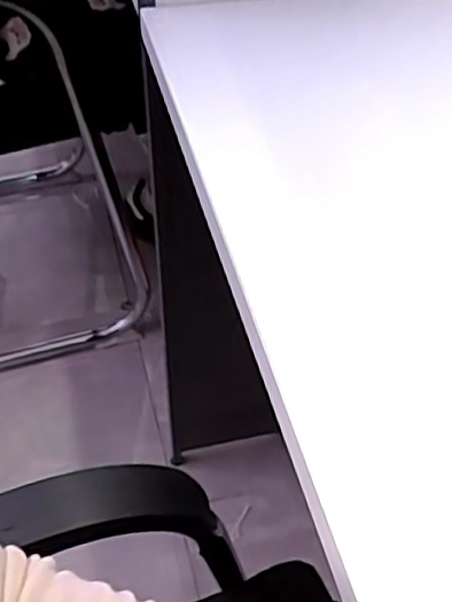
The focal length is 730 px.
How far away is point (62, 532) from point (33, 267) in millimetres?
1309

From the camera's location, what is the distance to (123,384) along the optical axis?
1399 millimetres

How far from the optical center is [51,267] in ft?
5.464

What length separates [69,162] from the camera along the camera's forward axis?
1.747 meters

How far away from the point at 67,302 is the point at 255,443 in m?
0.622

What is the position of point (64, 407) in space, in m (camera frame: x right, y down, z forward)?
(-0.305, 0.206, 1.378)

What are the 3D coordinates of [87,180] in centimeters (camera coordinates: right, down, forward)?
(-33.0, -28.0, 180.9)

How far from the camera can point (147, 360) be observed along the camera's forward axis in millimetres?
1410

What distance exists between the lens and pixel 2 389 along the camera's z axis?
1.363 meters

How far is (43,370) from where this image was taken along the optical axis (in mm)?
1373

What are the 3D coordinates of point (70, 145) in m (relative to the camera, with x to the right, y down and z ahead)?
(-0.344, -0.337, 1.686)

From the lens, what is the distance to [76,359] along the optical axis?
139.7 centimetres

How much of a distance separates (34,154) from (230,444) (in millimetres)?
822

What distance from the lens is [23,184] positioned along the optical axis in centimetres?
176.4

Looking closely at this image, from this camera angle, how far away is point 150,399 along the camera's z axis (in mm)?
1400
